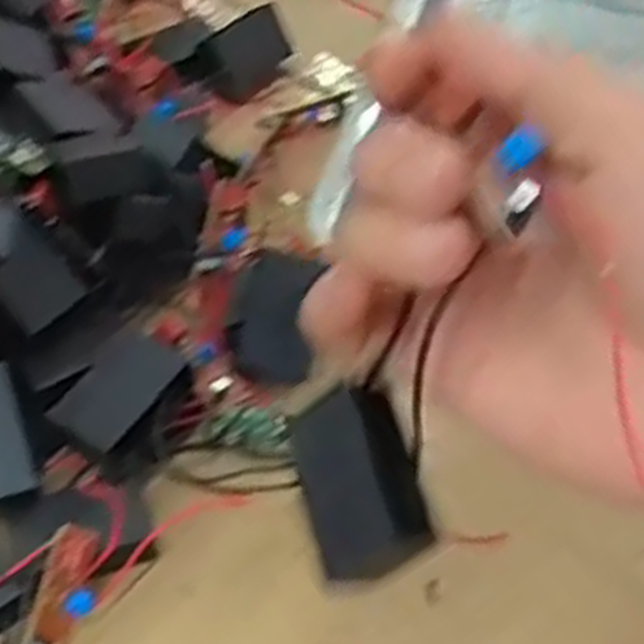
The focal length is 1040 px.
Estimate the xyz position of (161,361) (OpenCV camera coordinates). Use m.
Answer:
(-0.058, 0.014, 0.369)

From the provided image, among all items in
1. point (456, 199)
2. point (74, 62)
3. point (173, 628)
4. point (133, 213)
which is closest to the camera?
point (456, 199)

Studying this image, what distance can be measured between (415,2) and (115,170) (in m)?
0.248

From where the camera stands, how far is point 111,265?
40.0 cm

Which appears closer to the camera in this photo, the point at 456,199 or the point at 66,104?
the point at 456,199

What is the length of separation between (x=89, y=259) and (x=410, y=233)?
207mm

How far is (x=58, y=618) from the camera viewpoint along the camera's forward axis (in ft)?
1.090

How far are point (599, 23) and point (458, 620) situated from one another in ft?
1.252

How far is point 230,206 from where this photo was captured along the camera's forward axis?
0.414m

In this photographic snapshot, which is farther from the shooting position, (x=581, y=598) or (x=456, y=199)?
(x=581, y=598)

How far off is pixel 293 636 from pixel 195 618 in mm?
34

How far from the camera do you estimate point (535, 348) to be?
231 mm

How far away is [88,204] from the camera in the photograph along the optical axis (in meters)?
0.379

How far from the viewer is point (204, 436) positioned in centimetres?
38.7

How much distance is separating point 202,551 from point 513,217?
19.5cm

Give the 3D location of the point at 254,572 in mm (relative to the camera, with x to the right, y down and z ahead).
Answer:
(-23, 85, 351)

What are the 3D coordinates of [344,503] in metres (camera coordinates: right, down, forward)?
(0.005, 0.045, 0.257)

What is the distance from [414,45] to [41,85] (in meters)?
0.233

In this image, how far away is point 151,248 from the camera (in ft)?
1.320

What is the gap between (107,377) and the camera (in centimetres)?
36.7

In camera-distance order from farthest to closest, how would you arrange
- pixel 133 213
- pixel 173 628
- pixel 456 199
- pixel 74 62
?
pixel 74 62, pixel 133 213, pixel 173 628, pixel 456 199

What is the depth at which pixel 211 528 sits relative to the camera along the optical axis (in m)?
0.361
